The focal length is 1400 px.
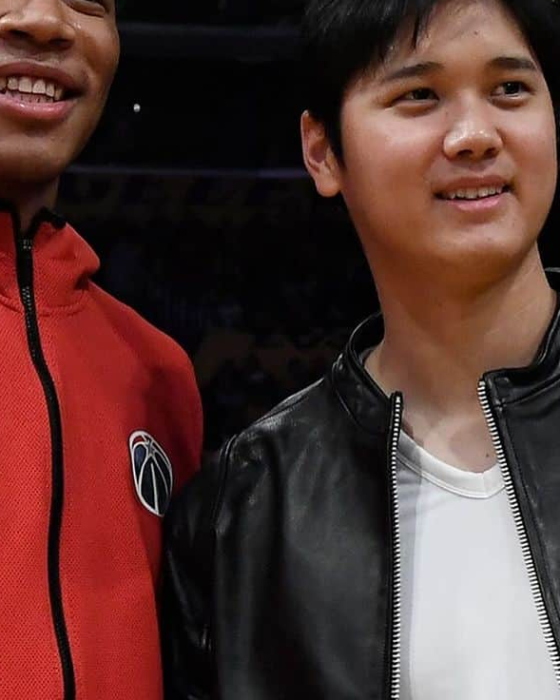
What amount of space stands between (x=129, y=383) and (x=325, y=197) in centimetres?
41

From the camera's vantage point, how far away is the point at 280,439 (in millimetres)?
1977

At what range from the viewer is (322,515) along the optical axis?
6.09 feet

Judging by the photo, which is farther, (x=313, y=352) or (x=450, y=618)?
(x=313, y=352)

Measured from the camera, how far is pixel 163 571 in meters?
1.98

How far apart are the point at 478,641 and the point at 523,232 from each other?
54 cm

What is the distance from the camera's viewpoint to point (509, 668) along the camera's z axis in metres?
1.70

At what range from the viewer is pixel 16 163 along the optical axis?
75.9 inches

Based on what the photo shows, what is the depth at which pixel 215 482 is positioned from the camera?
198 centimetres

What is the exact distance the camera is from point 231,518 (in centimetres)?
193

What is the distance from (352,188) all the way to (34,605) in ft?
2.38

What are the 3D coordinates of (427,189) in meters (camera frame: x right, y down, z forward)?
(0.19, -0.21, 1.85)

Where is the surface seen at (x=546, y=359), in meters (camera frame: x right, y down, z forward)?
(0.34, 0.01, 1.79)

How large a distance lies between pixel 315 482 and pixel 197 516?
7.4 inches

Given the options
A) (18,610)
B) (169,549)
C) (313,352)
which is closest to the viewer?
(18,610)

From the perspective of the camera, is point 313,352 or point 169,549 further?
point 313,352

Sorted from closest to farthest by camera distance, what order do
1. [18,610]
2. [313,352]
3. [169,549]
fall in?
1. [18,610]
2. [169,549]
3. [313,352]

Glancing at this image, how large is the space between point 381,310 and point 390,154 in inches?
10.1

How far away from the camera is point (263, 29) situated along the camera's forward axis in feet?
46.5

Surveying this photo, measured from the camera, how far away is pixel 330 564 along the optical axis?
1.81 m

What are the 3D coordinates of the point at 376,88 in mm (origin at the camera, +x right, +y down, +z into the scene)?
(132, -356, 1919)

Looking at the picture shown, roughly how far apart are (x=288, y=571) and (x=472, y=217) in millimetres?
523
